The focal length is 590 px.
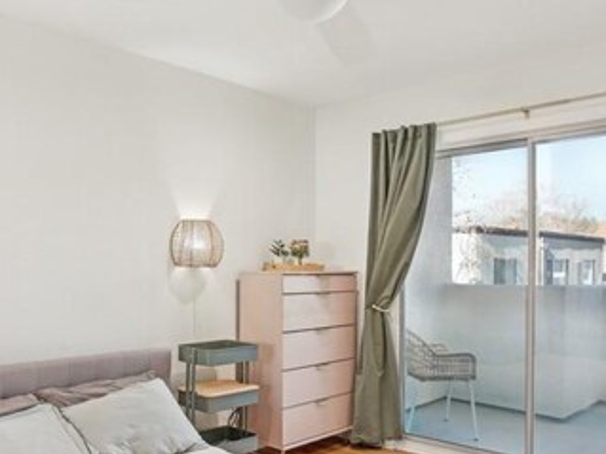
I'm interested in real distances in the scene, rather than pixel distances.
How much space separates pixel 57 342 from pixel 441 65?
294 cm

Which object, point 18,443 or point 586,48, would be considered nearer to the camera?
point 18,443

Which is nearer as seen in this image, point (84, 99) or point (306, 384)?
point (84, 99)

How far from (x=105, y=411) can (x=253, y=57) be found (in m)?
2.29

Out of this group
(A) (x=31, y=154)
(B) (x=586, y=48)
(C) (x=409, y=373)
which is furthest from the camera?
(C) (x=409, y=373)

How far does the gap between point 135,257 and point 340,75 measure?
1.86 meters

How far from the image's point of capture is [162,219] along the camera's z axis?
3.74 metres

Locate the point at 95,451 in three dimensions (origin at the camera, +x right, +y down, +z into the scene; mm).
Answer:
(-920, 994, 2465)

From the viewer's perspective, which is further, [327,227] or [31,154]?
[327,227]

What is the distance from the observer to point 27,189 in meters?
3.07

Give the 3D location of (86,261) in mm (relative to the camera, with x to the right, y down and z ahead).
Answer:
(-1258, 200, 3309)

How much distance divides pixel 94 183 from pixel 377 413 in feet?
8.32

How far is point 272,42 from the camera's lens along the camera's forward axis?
352cm

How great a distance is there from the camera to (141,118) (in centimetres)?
367

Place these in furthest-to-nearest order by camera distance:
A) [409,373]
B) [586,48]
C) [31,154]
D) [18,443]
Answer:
1. [409,373]
2. [586,48]
3. [31,154]
4. [18,443]

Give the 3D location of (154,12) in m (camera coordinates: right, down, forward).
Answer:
(-0.77, -1.09, 3.06)

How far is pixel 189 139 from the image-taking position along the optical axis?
395 cm

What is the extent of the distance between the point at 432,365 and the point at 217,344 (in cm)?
163

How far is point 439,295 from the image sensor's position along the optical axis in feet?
14.2

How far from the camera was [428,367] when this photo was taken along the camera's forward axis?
4.35m

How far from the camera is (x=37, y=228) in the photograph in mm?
3090

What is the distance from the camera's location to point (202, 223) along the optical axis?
3.83 meters

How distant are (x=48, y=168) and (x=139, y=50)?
37.2 inches
